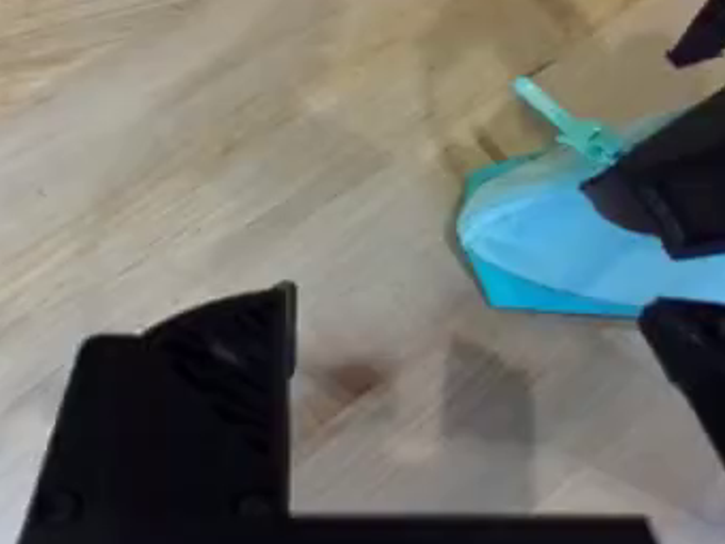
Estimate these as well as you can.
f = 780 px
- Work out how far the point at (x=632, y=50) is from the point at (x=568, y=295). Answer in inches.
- The point at (x=568, y=295) lies at a distance from the point at (x=632, y=50) of about 6.5 inches.
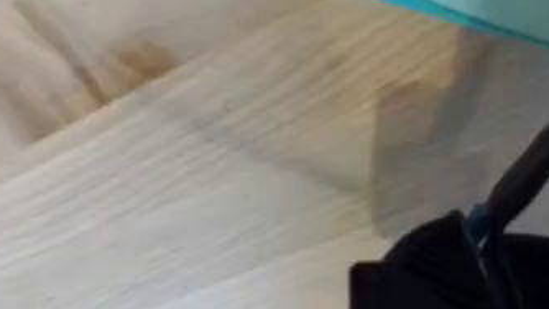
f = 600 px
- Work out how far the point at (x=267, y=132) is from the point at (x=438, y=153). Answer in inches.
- The point at (x=438, y=153) lies at a distance from the point at (x=267, y=132) of about 2.6 inches.
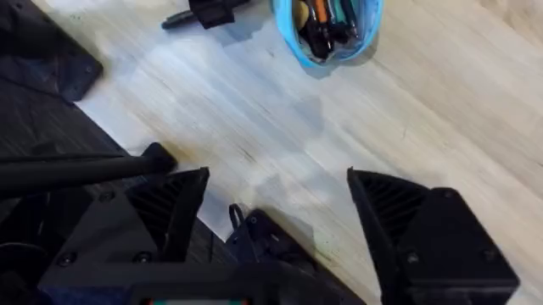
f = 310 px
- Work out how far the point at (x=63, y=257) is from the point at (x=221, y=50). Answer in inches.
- The point at (x=221, y=50) lies at a distance from the point at (x=63, y=257) of about 14.2 inches.
